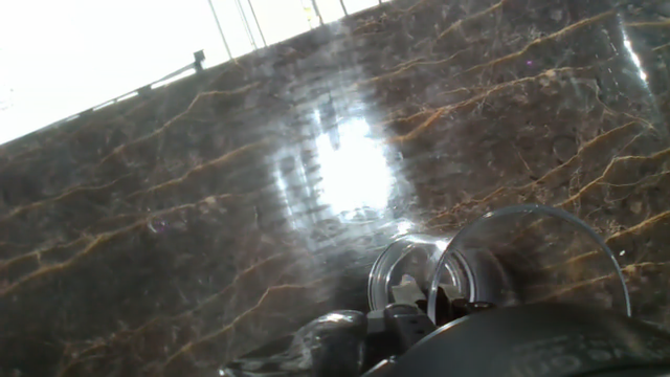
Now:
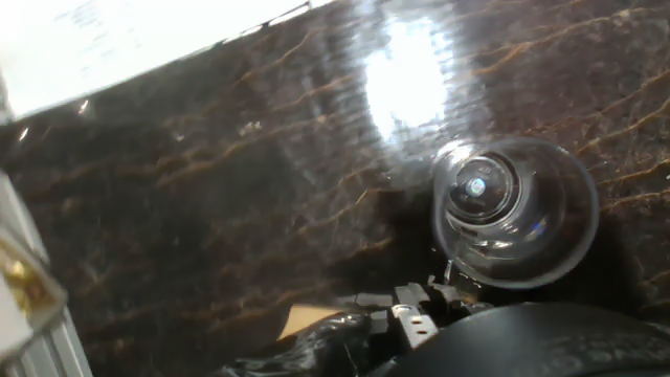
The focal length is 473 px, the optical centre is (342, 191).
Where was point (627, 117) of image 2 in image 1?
[567, 186]
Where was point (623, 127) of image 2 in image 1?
[564, 197]
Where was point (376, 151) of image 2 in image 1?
[280, 236]
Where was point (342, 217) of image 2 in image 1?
[239, 324]
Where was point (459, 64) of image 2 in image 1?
[372, 132]
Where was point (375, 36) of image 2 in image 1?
[275, 101]
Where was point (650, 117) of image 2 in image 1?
[592, 185]
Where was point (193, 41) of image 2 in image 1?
[51, 112]
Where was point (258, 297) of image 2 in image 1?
out of view
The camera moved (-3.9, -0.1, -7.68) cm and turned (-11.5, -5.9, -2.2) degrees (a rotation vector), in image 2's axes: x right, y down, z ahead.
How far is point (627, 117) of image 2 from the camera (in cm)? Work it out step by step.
Same point in image 1: (567, 186)
Lens distortion: small
With the camera's turn undone = (567, 186) rotated by (11.5, 5.9, 2.2) degrees = (638, 97)
Disparity in y = 97 - 117 = -20 px
Pixels from centre = 97 - 191 = -94 px
Depth = (focal length * move down - pixels from centre * move ahead) / disparity = (473 * (-0.1) - (-94) * (-7.68)) / (-20) = (-47.3 - 721.92) / (-20) = -769.22 / (-20) = 38.5 cm
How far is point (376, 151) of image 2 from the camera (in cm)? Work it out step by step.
Same point in image 1: (280, 236)
Lens distortion: small
With the camera's turn undone = (280, 236) rotated by (11.5, 5.9, 2.2) degrees = (329, 139)
Disparity in x = 329 - 376 = -47 px
Pixels from centre = 329 - 342 = -13 px
Depth = (focal length * move right - pixels from centre * move ahead) / disparity = (473 * (-3.9) - (-13) * (-7.68)) / (-47) = (-1844.7 - 99.84) / (-47) = -1944.54 / (-47) = 41.4 cm
